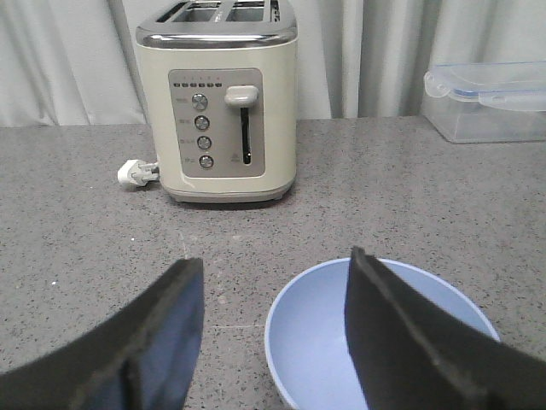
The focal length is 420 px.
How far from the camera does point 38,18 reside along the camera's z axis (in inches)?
23.08

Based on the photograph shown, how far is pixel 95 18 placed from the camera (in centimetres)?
58.3

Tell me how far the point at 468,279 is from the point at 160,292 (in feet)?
1.087

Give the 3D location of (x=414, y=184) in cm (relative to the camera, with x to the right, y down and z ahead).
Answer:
(16.4, -0.1, 48.9)

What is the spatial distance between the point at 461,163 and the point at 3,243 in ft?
1.707

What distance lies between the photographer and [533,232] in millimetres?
410

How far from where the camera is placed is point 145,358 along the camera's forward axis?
7.4 centimetres

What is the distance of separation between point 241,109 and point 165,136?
0.267 feet

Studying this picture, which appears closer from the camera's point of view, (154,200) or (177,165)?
(177,165)

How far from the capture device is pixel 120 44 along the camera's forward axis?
613 mm

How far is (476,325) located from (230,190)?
0.254m

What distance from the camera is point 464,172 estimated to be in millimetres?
510

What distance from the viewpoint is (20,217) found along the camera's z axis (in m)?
0.449

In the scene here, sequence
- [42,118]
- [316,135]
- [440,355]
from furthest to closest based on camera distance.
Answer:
[42,118], [316,135], [440,355]

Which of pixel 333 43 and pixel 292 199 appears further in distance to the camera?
pixel 333 43

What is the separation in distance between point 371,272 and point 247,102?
27.3cm

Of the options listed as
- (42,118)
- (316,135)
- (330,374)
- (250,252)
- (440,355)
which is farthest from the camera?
(42,118)

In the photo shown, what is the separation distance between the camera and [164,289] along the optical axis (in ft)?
0.307

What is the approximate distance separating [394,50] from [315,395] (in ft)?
1.717

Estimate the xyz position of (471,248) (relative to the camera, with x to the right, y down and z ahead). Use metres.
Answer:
(0.183, 0.058, 0.391)

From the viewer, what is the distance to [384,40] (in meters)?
0.634

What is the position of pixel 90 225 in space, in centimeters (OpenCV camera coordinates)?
(-18.9, 4.0, 43.4)

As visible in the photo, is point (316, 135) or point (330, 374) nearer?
point (330, 374)
